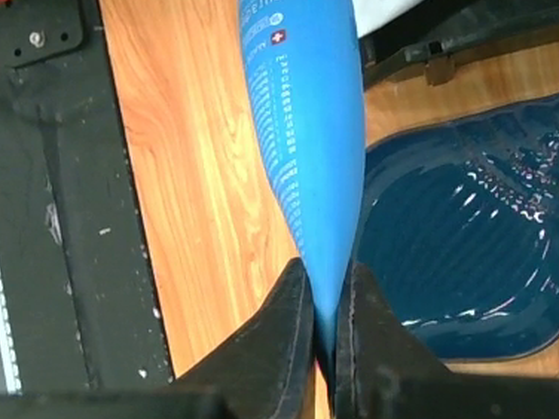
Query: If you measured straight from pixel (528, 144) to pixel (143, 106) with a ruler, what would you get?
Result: 27.2 centimeters.
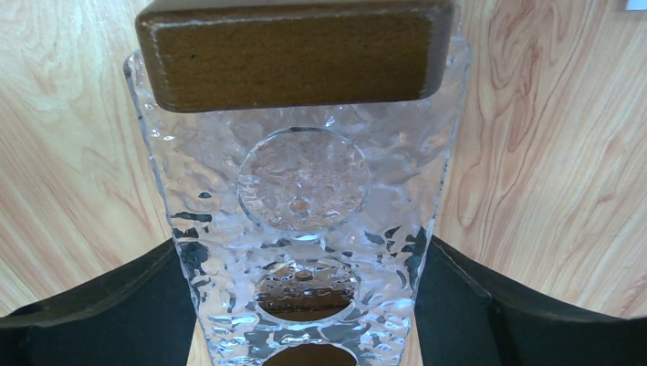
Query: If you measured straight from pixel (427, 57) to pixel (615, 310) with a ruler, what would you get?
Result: 32.9 centimeters.
